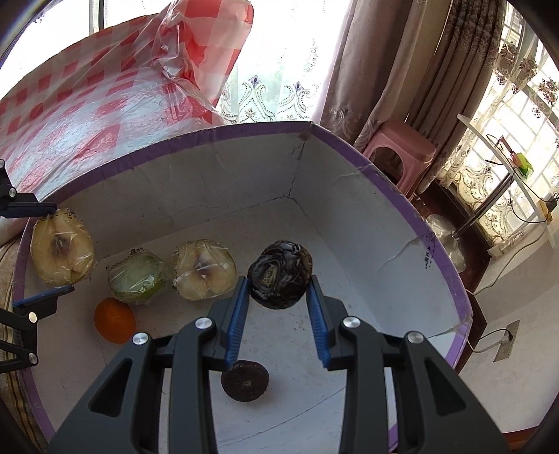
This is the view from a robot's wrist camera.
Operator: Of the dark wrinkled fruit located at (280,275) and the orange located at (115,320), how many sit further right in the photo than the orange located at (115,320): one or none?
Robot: one
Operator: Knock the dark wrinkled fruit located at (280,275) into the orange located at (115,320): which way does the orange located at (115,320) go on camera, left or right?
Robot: left
